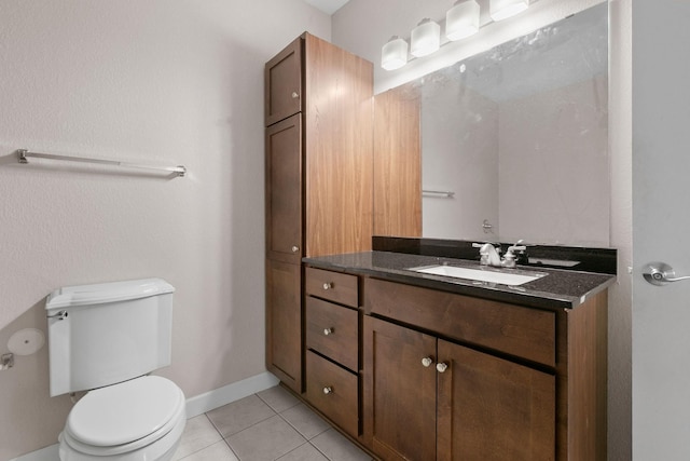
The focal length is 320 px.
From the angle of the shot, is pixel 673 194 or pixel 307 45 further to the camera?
pixel 307 45

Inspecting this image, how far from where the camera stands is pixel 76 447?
3.29 feet

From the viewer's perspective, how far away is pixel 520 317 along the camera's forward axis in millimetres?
909

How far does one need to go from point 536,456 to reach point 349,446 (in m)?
0.93

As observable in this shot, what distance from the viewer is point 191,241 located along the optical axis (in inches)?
70.8

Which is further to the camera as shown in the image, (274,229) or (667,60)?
(274,229)

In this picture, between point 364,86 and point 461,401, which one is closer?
point 461,401

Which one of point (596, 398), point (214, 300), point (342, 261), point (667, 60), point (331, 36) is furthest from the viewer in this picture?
point (331, 36)

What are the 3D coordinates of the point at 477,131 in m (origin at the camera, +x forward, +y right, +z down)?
(1.62, 0.66, -0.50)

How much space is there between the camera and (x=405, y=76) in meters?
1.93

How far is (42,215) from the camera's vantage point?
1.41 metres

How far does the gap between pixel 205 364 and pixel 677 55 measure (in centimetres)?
231

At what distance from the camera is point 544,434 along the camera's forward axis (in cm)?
87

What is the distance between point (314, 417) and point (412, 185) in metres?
1.43

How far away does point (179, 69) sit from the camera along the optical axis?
175cm

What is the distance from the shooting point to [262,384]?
2068 millimetres

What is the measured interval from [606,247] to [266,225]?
67.4 inches

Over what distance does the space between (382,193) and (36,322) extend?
1.82 m

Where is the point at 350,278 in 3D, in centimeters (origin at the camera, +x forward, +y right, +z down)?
(145, 3, 21)

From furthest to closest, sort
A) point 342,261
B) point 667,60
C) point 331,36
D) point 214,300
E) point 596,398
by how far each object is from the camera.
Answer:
point 331,36
point 214,300
point 342,261
point 596,398
point 667,60

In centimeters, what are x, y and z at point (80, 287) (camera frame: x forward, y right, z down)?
(145, -119, 26)

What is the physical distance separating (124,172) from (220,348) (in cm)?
109

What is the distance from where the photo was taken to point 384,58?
1.91 m
